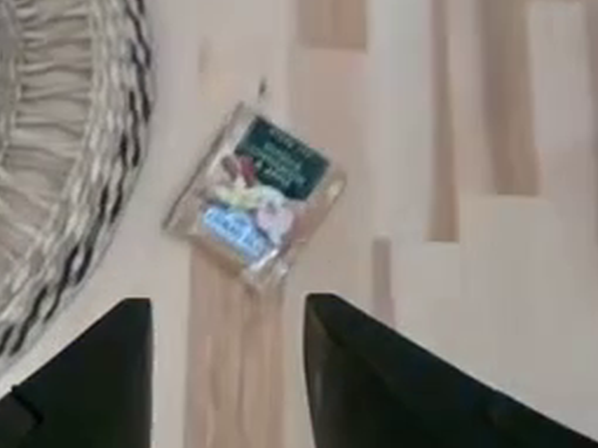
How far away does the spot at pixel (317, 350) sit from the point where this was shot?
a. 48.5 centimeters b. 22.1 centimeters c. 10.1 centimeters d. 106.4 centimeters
c

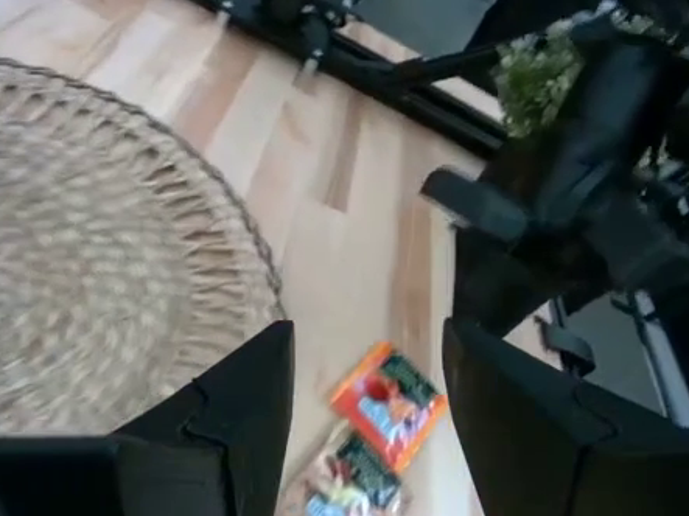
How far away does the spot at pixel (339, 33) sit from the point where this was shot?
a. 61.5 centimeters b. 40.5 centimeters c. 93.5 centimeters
a

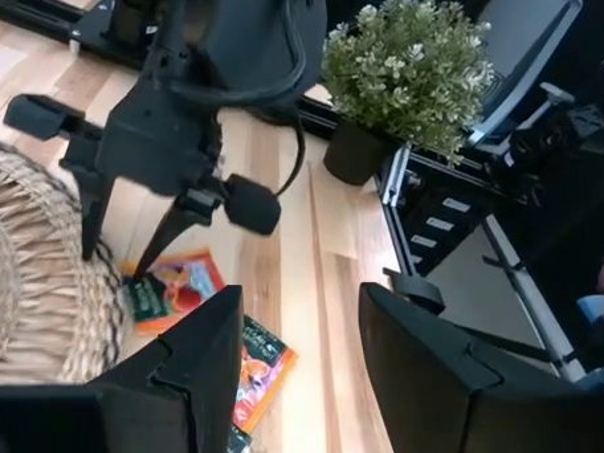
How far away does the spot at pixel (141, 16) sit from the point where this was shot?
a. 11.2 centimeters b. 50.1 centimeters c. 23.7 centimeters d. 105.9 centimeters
b

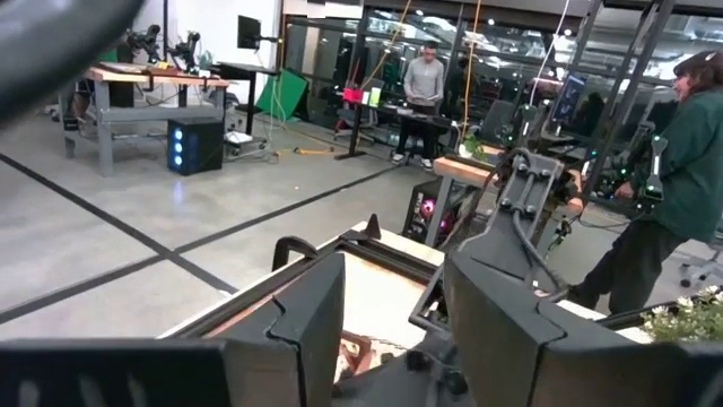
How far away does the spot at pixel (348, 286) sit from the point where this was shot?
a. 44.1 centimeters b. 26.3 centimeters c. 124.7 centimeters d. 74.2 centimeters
d

